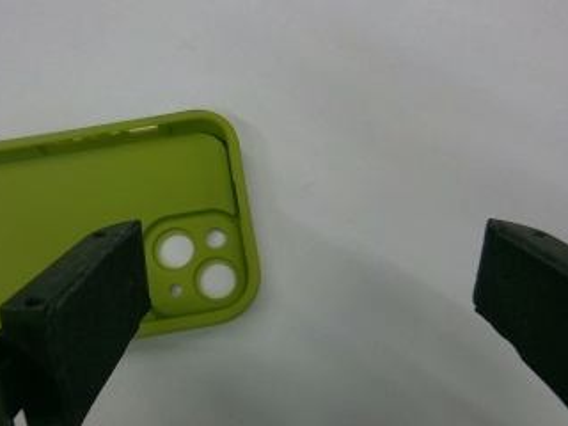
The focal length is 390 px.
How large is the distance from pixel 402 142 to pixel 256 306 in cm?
8.6

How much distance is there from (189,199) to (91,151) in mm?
44

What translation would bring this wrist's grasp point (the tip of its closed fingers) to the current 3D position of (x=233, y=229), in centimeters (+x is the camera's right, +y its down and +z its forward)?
(-2.5, -0.2, 2.6)

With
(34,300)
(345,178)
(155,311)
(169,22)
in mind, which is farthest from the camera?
(169,22)

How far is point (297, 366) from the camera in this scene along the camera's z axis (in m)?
0.13

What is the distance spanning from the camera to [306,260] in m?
0.14

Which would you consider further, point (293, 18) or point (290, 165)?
point (293, 18)

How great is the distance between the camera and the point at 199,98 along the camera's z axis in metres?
0.16

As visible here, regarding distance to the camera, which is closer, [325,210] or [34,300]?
[34,300]

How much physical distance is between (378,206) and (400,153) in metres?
0.03

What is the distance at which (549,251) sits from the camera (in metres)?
0.08

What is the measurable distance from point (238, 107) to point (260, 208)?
0.04 m

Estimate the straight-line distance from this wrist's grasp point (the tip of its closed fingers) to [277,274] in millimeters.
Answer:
28

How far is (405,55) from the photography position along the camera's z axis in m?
0.17

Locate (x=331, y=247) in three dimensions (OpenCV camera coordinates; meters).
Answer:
(0.017, 0.013, 0.140)

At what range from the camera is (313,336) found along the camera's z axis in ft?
0.42

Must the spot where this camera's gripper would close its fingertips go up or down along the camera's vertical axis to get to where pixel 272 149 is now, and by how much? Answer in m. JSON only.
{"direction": "up", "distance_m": 0.033}

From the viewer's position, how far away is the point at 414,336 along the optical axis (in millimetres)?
131

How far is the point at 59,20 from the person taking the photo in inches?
6.67

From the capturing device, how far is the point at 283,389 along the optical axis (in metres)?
0.12

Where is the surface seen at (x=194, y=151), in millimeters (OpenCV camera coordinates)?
(-35, -24, 148)

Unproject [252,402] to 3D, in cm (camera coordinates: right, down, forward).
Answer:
(-1.0, 6.0, 12.2)

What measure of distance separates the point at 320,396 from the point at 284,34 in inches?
5.76

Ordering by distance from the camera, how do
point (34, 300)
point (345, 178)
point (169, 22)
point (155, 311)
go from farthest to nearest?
point (169, 22), point (345, 178), point (155, 311), point (34, 300)

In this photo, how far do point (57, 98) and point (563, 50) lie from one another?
0.22m

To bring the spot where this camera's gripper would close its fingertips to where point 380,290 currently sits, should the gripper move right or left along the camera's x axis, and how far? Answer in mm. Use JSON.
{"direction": "right", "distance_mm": 27}

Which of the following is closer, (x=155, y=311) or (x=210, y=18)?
(x=155, y=311)
